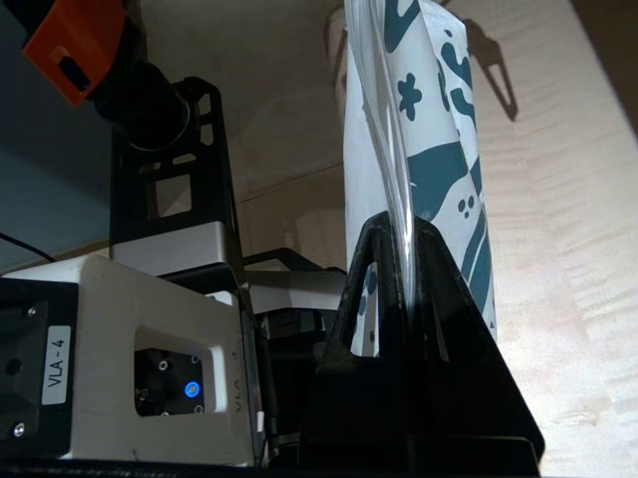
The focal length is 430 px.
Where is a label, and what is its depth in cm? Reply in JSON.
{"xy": [54, 389], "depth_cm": 21.8}
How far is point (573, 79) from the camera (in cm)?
32.7
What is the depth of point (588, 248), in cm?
28.5
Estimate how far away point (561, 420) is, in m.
0.26
